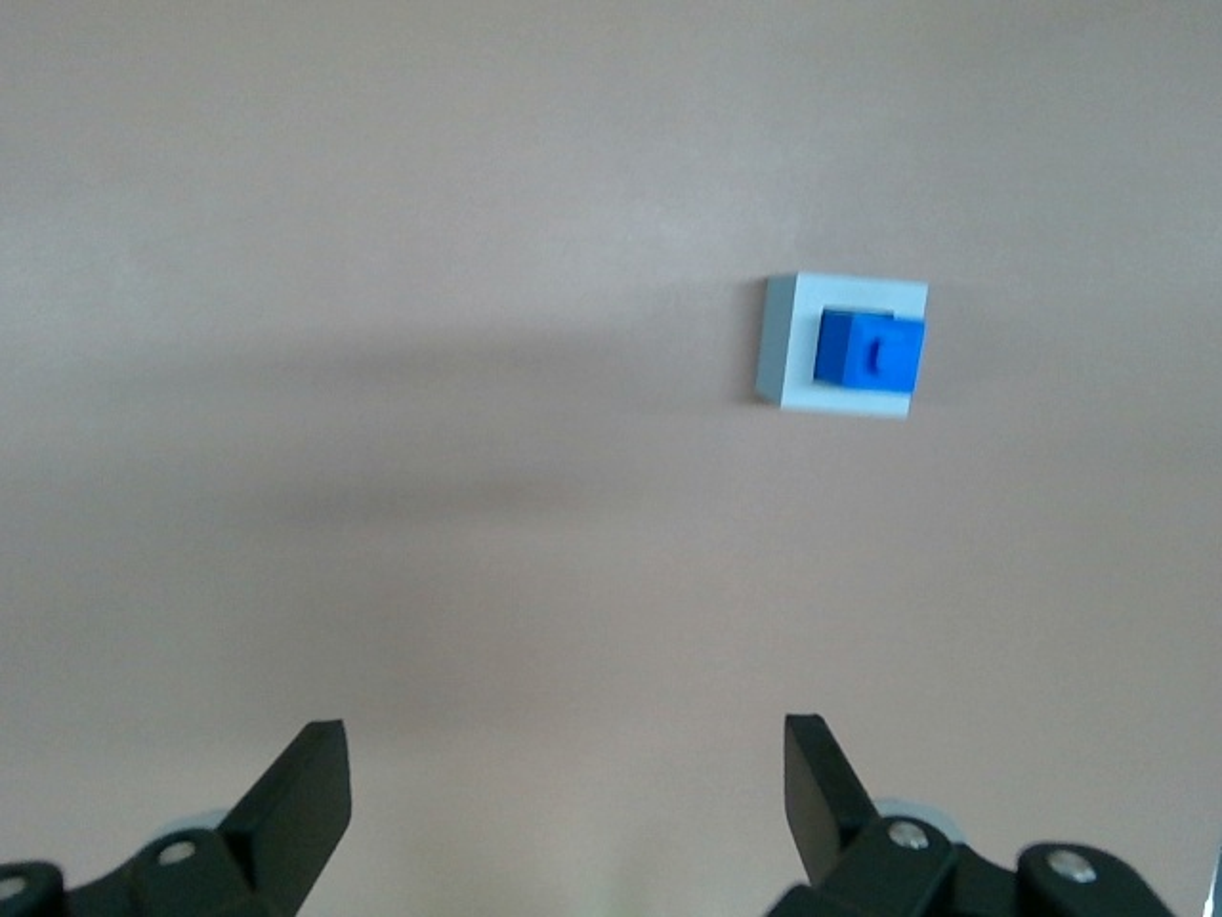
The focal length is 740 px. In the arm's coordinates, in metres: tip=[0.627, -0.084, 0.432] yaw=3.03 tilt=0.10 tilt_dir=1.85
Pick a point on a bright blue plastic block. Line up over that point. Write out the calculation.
Bright blue plastic block: pixel (867, 348)
Spot straight below the gripper: (588, 407)
Gap right in the image ~ 0.174 m
Gap up in the image ~ 0.051 m
Image right, in the arm's axes = (cos(yaw), sin(yaw)) = (cos(3.03), sin(3.03)) = (-0.994, 0.111)
Image up, in the arm's axes = (-sin(yaw), cos(yaw)) = (-0.111, -0.994)
Move = gap right * image right + gap up * image up = 0.174 * (-0.994, 0.111) + 0.051 * (-0.111, -0.994) = (-0.179, -0.031) m
Target = tip + move = (0.627, -0.084) + (-0.179, -0.031) = (0.448, -0.115) m
Distance to move = sqrt((-0.179)**2 + (-0.031)**2) = 0.182 m
Lined up to begin with (within 0.02 m)? 0.182 >= 0.02, so no
